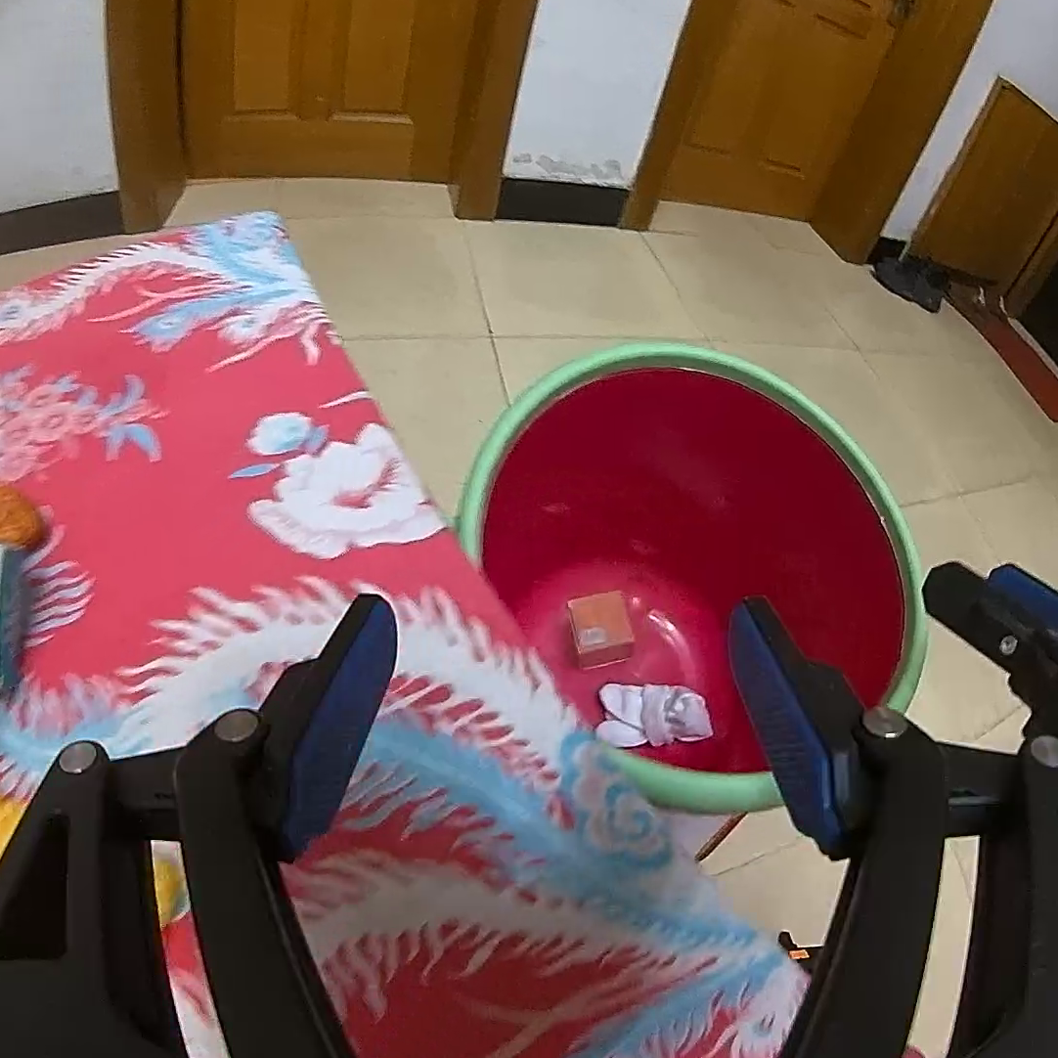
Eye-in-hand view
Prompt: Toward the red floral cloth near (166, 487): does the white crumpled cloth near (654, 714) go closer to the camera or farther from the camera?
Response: Closer.

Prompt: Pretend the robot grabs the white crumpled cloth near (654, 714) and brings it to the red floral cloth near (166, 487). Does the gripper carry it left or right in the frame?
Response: Left.

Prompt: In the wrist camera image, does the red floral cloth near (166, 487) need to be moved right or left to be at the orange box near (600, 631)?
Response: Right.

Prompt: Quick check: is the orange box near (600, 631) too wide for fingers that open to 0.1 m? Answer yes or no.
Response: No.

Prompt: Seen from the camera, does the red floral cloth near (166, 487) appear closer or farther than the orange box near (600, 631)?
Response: Closer.

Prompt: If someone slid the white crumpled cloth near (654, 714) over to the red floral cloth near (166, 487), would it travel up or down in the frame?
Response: Up.

